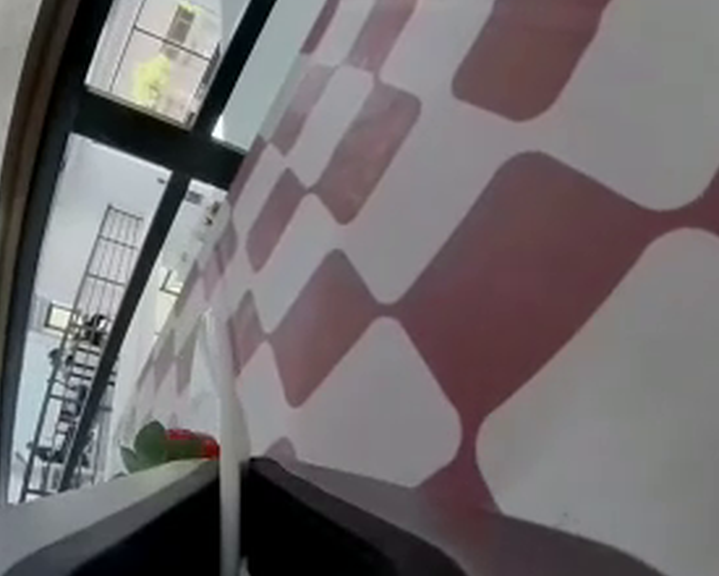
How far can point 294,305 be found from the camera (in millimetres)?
253

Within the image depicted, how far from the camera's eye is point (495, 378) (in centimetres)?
13.6

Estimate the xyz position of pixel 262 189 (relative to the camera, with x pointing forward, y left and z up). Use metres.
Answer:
(0.353, 0.088, 0.092)

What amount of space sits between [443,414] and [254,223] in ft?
0.834

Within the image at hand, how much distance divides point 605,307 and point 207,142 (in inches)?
18.36

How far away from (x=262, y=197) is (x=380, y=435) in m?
0.252

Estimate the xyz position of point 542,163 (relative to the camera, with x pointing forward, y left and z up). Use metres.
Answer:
(0.141, -0.068, 0.043)

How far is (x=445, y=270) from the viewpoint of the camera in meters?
0.166

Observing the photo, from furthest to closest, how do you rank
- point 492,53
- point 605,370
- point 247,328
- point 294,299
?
point 247,328
point 294,299
point 492,53
point 605,370

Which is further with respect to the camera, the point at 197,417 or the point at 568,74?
the point at 197,417

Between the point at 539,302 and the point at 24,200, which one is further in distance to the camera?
the point at 24,200

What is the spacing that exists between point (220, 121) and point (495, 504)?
0.491m

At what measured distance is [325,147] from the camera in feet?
0.905

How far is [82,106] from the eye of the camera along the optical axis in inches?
14.28

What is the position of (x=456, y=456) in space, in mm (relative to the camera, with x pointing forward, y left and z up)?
(138, -35, -58)

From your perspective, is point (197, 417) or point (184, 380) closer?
point (197, 417)

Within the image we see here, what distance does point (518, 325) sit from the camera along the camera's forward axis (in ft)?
0.443

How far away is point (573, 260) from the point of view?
12.5 centimetres

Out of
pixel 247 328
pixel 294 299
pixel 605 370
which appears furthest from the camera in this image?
pixel 247 328

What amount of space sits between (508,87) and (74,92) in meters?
0.461

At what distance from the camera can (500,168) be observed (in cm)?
15.5

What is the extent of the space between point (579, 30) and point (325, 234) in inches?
6.67

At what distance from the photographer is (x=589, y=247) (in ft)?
0.400
